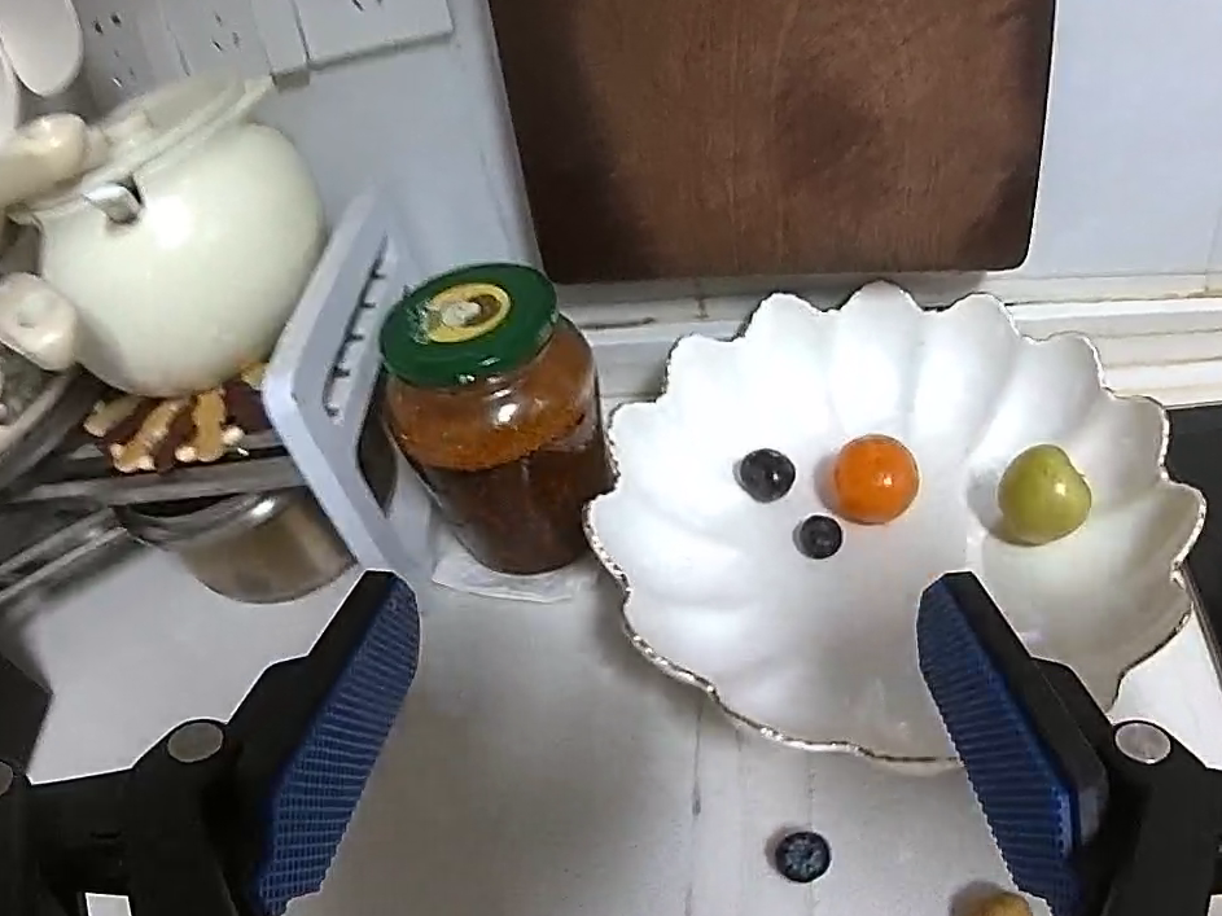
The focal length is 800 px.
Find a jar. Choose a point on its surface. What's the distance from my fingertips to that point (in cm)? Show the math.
Where the fingertips would meet: at (664, 578), depth ≈ 13.1 cm
Jar: at (490, 420), depth ≈ 33.5 cm
Forward = object depth - fingertip depth = 33.5 - 13.1 = 20.4 cm
Right of the fingertips ≈ -7.5 cm
Down from the fingertips ≈ -1.4 cm
Total distance = sqrt(forward^2 + right^2 + down^2) = sqrt(20.4^2 + (-7.5)^2 + (-1.4)^2) = 21.8 cm
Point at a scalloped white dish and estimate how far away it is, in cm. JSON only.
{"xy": [1131, 452], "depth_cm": 35.1}
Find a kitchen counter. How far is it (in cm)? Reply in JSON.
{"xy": [548, 737], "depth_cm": 33.6}
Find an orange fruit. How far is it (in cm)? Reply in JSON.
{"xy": [875, 478], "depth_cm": 38.1}
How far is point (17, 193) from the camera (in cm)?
25.6
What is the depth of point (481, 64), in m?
0.39
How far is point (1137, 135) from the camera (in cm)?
38.0
